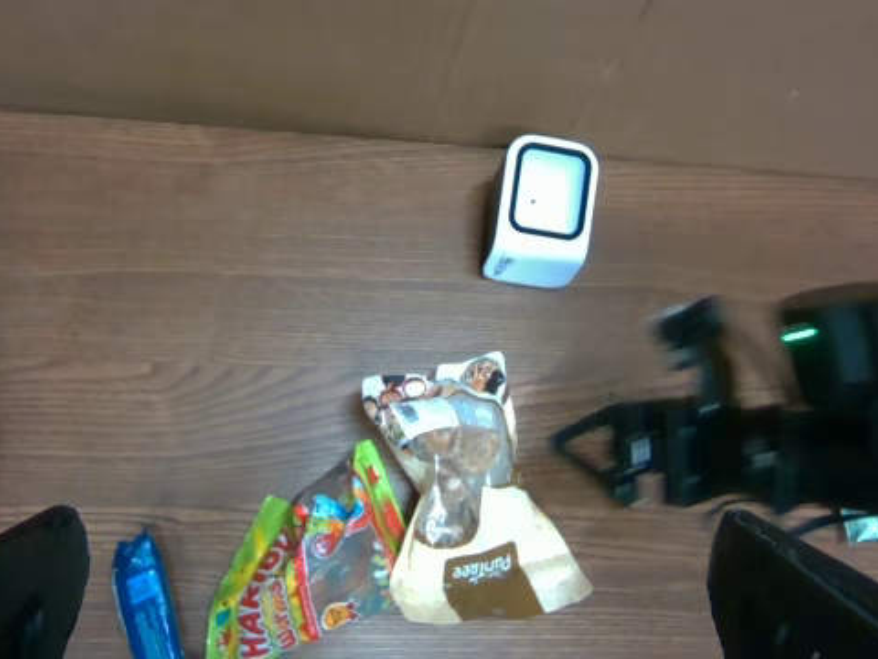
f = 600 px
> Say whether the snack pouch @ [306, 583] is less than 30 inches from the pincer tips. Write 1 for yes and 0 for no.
1
